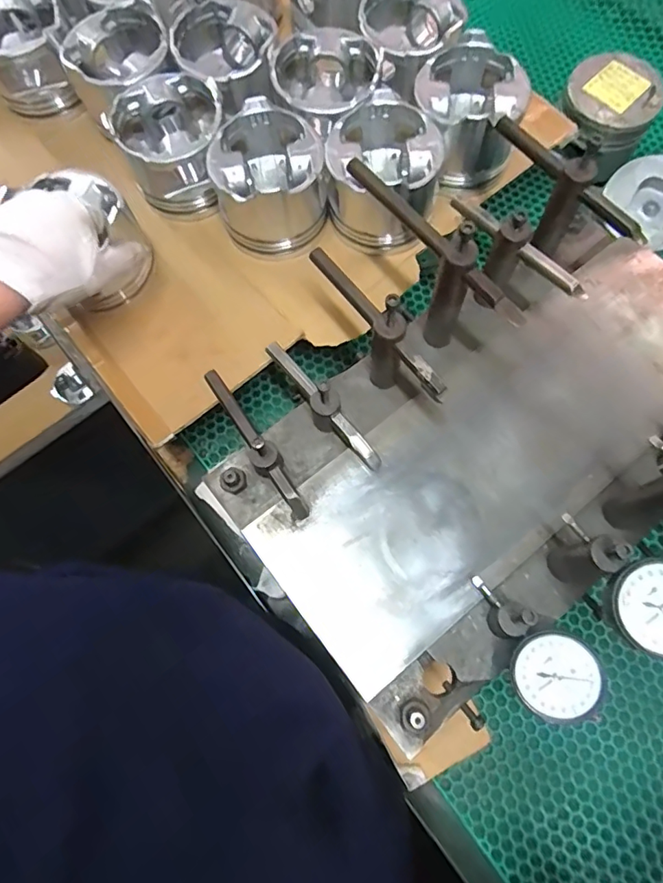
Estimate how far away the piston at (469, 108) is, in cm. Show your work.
Opposite edges: (470, 29), (470, 189)
True size ≈ 14.9 cm
Size in the image = 189 − 29 = 160 px
Focal length ≈ 510 px
Distance = focal length × true size / size in the image = 510 × 14.9 / 160 = 47.5 cm
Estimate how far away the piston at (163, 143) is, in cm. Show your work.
Opposite edges: (168, 72), (168, 214)
True size ≈ 13.3 cm
Size in the image = 214 − 72 = 142 px
Distance = focal length × true size / size in the image = 510 × 13.3 / 142 = 47.8 cm
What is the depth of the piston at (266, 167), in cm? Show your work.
Opposite edges: (263, 97), (263, 256)
True size ≈ 14.3 cm
Size in the image = 256 − 97 = 159 px
Distance = focal length × true size / size in the image = 510 × 14.3 / 159 = 45.9 cm
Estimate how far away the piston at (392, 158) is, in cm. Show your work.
Opposite edges: (377, 98), (377, 253)
True size ≈ 14.0 cm
Size in the image = 253 − 98 = 155 px
Distance = focal length × true size / size in the image = 510 × 14.0 / 155 = 46.1 cm
